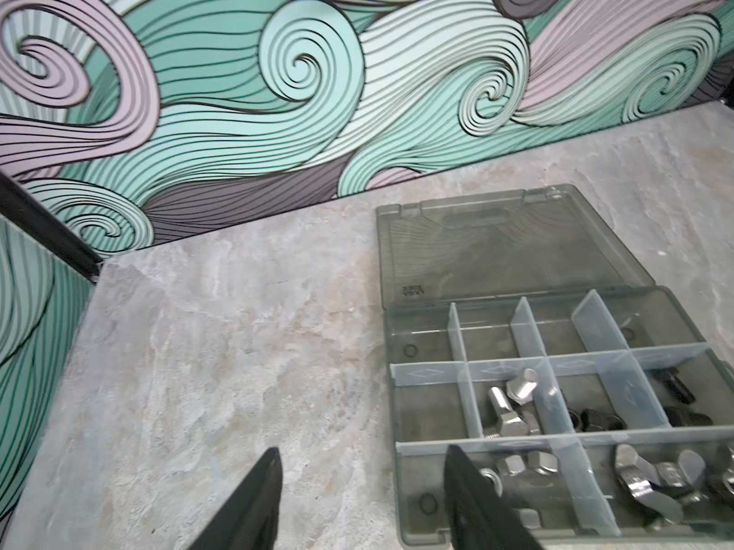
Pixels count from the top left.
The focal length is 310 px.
### Can you tell me whether the surface at <283, 246> or the surface at <434, 286> is closer to the camera?
The surface at <434, 286>.

### depth from camera for the surface at <619, 29>
Roughly is fine.
485 mm.

### What distance is the surface at <281, 469> from the camera at? Roughly is fine.
91 mm.

### Tell me how far into the scene the surface at <468, 217> sits, measured from the camera. Roughly is fine.
477 mm.

### In this picture, how far from the camera is the surface at <284, 263>? Roughly is fine.
470 mm.

